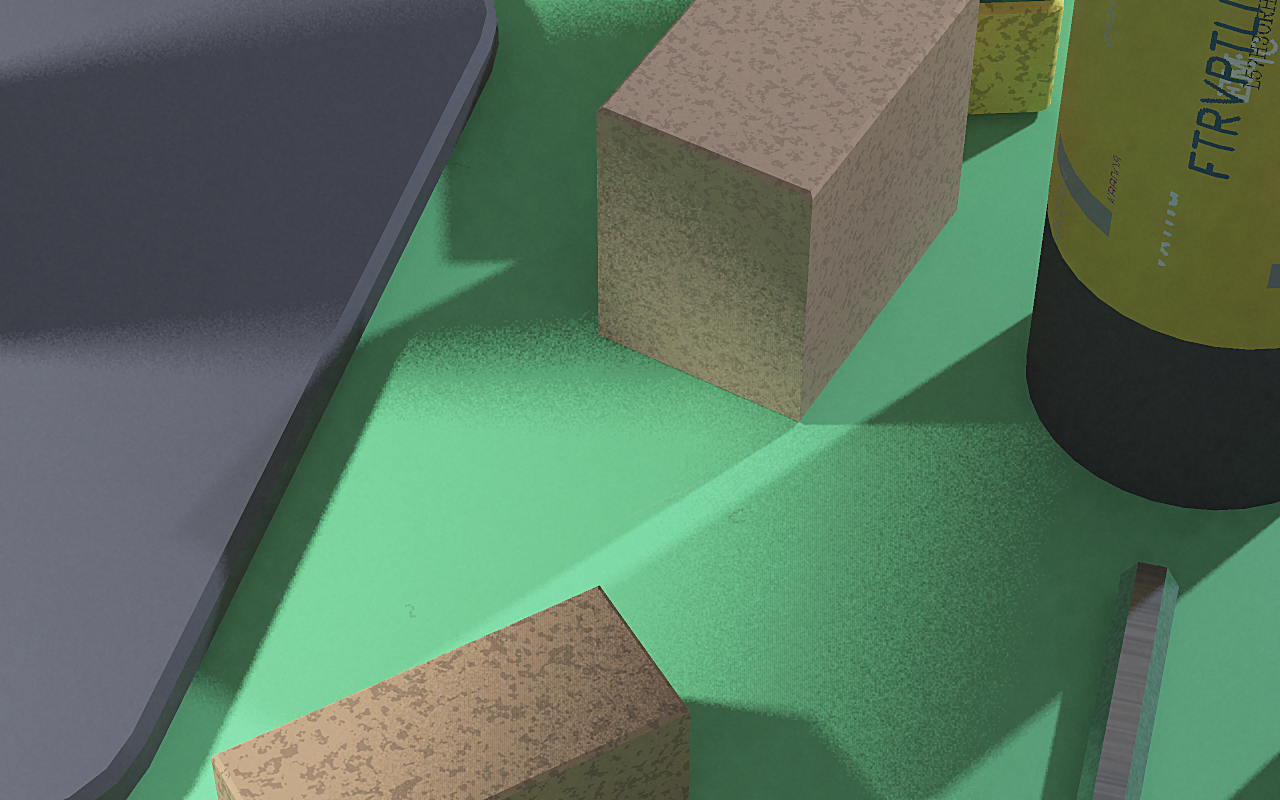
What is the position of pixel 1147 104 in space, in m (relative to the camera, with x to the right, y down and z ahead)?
(0.077, -0.045, 0.479)

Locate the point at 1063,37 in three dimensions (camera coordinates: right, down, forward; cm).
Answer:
(8.2, -7.0, 61.6)

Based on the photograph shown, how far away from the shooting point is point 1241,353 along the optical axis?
1.664ft

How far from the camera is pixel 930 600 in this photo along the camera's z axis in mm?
523

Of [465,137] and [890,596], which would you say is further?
[465,137]

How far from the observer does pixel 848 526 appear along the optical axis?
0.533m

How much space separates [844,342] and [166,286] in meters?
0.119

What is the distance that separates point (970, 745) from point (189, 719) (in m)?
0.124

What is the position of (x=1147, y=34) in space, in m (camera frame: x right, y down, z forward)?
(0.075, -0.054, 0.470)

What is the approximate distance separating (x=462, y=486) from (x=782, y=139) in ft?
0.267

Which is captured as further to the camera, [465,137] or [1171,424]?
[465,137]

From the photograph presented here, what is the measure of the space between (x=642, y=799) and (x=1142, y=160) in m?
0.124

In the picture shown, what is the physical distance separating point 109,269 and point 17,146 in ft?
0.123

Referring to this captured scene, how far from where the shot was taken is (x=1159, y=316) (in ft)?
1.661

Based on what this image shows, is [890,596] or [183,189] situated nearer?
[890,596]

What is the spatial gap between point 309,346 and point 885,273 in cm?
10.2

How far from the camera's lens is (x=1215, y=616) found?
1.708ft

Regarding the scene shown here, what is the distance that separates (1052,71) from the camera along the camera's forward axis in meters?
0.593

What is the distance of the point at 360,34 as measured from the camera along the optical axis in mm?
601

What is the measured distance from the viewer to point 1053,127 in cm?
59.9

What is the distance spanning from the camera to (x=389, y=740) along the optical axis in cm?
47.1
